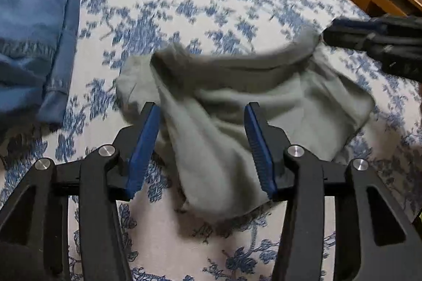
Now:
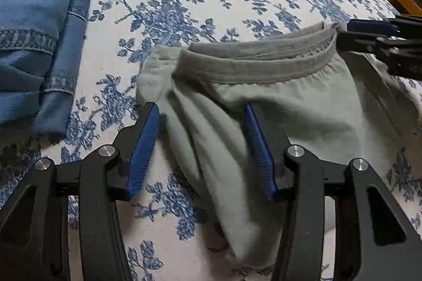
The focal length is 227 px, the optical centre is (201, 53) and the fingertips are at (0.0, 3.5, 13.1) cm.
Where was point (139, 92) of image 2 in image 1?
[118, 90]
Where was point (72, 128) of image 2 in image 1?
[67, 119]
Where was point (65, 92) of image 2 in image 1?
[62, 91]
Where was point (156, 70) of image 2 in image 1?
[129, 73]
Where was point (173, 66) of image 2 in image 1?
[142, 68]
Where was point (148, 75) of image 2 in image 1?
[124, 76]
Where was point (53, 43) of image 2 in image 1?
[53, 53]
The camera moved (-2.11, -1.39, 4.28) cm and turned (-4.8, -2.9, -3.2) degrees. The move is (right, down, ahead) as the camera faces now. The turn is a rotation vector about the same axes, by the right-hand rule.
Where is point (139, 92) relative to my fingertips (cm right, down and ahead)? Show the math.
Same point in image 1: (118, 90)
Lens distortion: small
With the camera's turn undone = (118, 90) rotated by (4.8, 2.9, 3.2) degrees = (130, 66)
Shift in y = 66 - 92 = -26 px
Pixels from centre = 66 - 53 = 13 px
Depth = (focal length * move down - pixels from centre * move ahead) / shift = (227 * (-1.39) - 13 * 4.28) / (-26) = (-315.53 - 55.64) / (-26) = -371.17 / (-26) = 14.3 cm
Right of the camera ≈ -4.0 cm
Down from the camera ≈ 2.6 cm
From the fingertips = (right, down, depth) - fingertips = (-4.0, 2.6, 14.3) - (0.0, 3.5, 13.1) = (-4.0, -0.9, 1.2) cm
Between the fingers? maybe
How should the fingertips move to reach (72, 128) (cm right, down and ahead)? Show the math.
Same point in image 1: (67, 119)
Lens distortion: large, but it mostly cancels out here
With the camera's turn undone = (67, 119) rotated by (4.8, 2.9, 3.2) degrees = (82, 90)
Shift in y = 90 - 128 = -38 px
Pixels from centre = 90 - 53 = 37 px
Depth = (focal length * move down - pixels from centre * move ahead) / shift = (227 * (-1.39) - 37 * 4.28) / (-38) = (-315.53 - 158.36) / (-38) = -473.89 / (-38) = 12.5 cm
Right of the camera ≈ -8.4 cm
Down from the camera ≈ 4.9 cm
From the fingertips = (right, down, depth) - fingertips = (-8.4, 4.9, 12.5) - (0.0, 3.5, 13.1) = (-8.4, 1.4, -0.6) cm
Between the fingers? no
